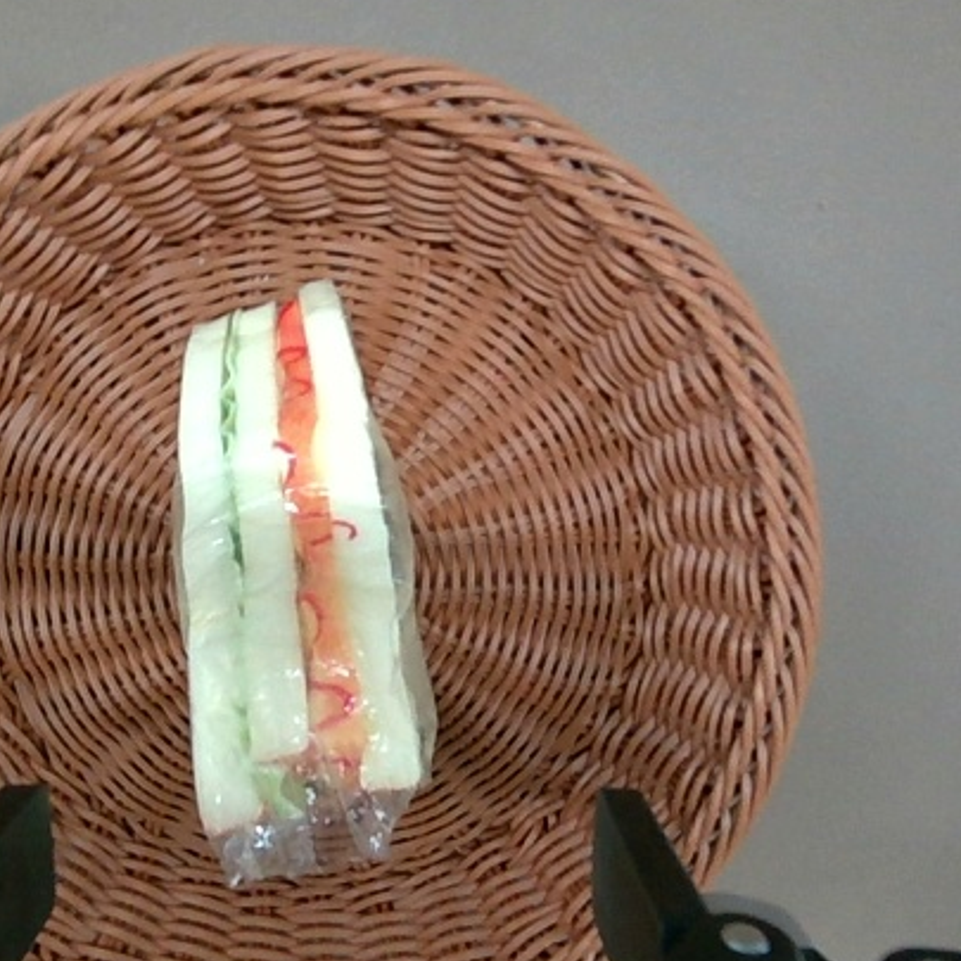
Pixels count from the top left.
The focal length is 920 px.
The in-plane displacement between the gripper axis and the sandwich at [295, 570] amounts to 1.0cm left and 3.1cm up.
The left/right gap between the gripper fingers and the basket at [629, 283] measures 7.7cm right.
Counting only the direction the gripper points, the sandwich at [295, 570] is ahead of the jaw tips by 4.8cm.
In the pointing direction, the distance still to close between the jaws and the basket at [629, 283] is 10.9cm.
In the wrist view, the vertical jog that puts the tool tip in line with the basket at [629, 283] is 9.8cm up.
